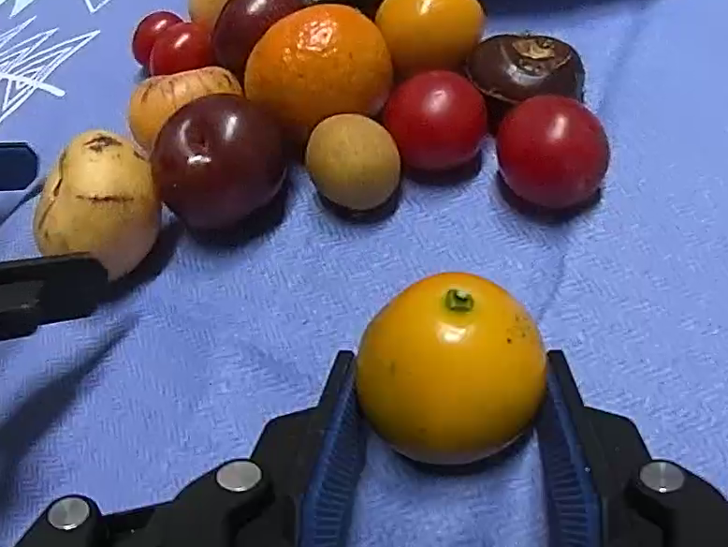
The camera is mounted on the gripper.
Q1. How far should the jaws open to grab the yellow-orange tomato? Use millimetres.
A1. 36

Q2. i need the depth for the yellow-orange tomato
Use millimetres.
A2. 94

